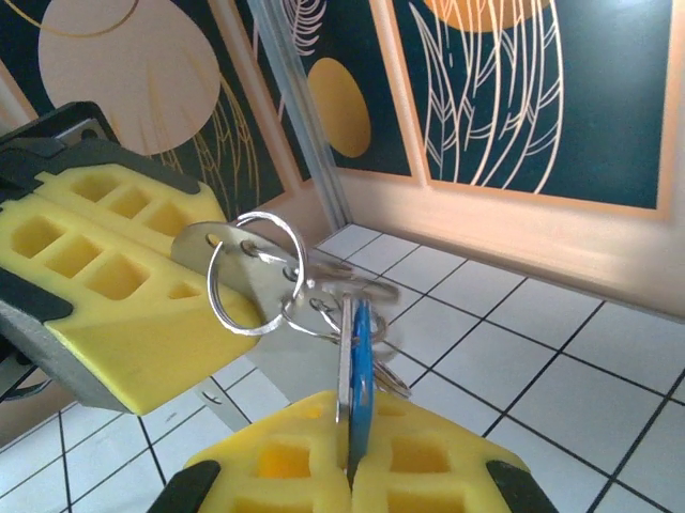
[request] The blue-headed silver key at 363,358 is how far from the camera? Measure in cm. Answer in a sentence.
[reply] The range from the camera to the blue-headed silver key at 363,358 is 5.9 cm.
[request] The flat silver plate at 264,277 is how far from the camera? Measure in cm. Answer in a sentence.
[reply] The range from the camera to the flat silver plate at 264,277 is 8.7 cm.
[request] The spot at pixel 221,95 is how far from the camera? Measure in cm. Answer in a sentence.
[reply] The range from the camera to the spot at pixel 221,95 is 73.1 cm.
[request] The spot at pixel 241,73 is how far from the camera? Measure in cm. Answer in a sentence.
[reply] The range from the camera to the spot at pixel 241,73 is 74.0 cm.
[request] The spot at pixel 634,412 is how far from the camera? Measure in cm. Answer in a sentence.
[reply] The range from the camera to the spot at pixel 634,412 is 37.7 cm.
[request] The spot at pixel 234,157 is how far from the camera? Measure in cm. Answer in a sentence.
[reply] The range from the camera to the spot at pixel 234,157 is 77.3 cm.
